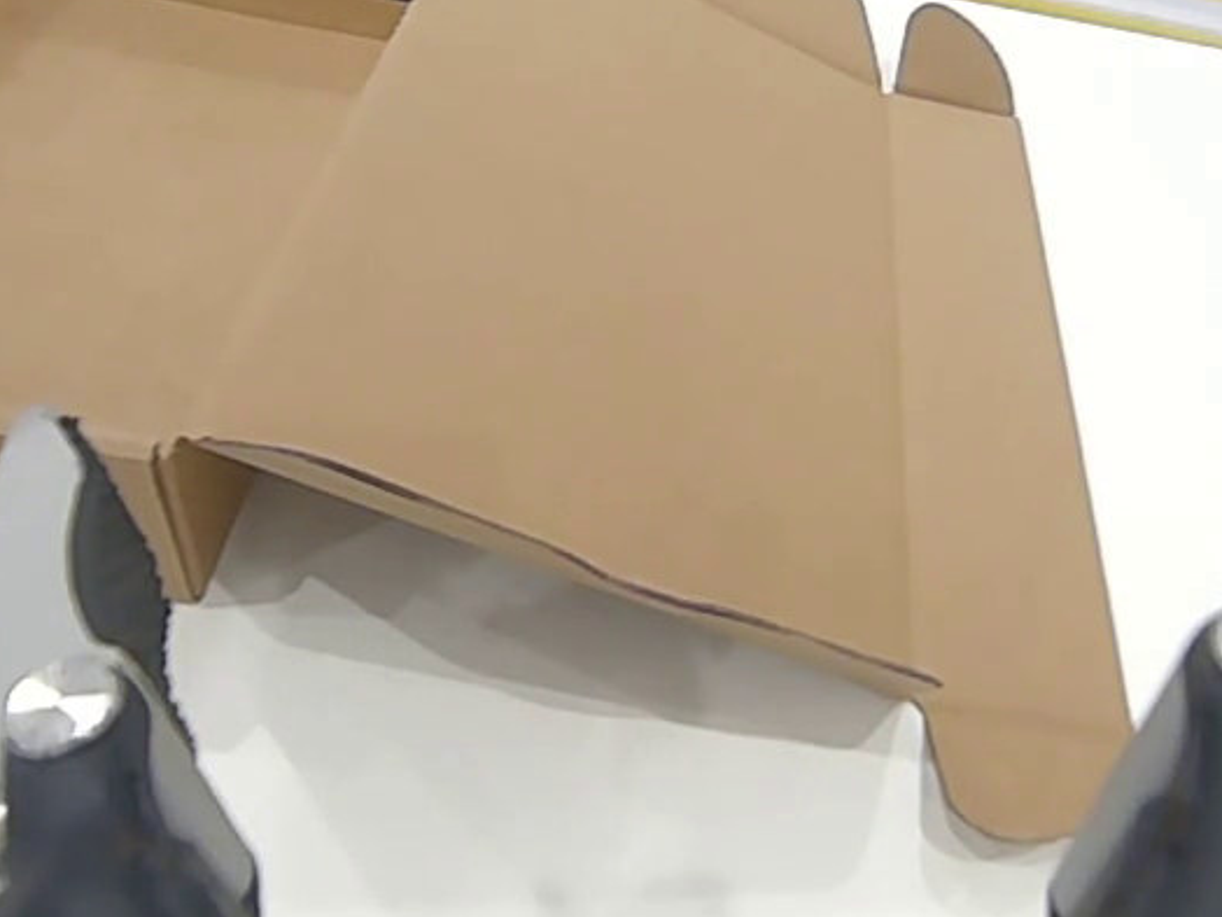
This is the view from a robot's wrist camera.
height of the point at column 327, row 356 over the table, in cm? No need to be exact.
Around 6 cm.

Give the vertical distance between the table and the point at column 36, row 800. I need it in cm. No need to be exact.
Around 20 cm.

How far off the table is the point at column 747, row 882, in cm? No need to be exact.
Around 0 cm.

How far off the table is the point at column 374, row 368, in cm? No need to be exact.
Around 6 cm.

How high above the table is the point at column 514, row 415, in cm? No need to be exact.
Around 5 cm.

